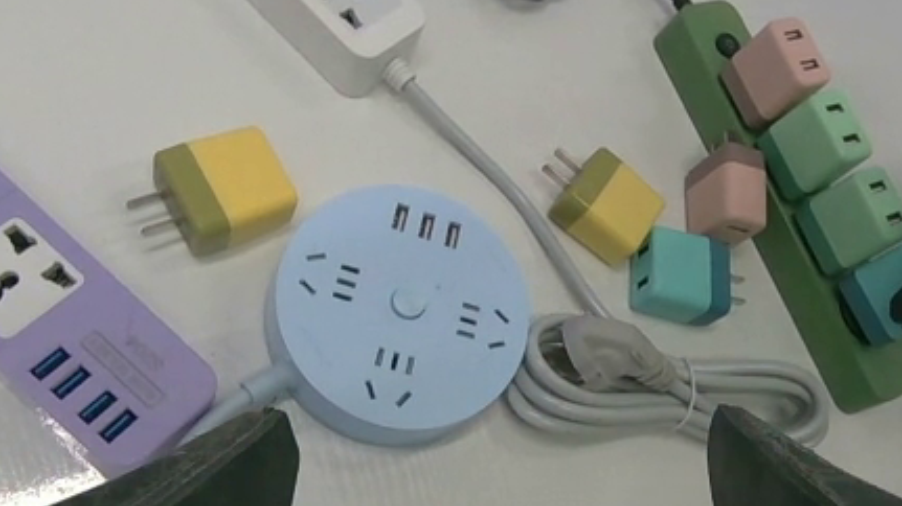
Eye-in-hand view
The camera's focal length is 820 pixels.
Prompt: If this image were shown on a transparent display and viewed from its back, is the round blue power strip at (398, 312) to the left or right of the teal plug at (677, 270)?
Options: left | right
Response: right

Prompt: If the gripper moved sideways into the teal plug, which side of the gripper, right or left, would lead into the contact, as the camera sees it?
Options: right | left
Response: right

Prompt: Which of the round blue power strip at (398, 312) or the green power strip at (863, 375) could be slid left, as the camera sees it, without getting any closer to the other?
Options: the round blue power strip | the green power strip
Response: the round blue power strip

Prompt: Which half of the frame is the better place to drop a tool that must not touch the green power strip at (863, 375), left or right?
Options: left | right
Response: left

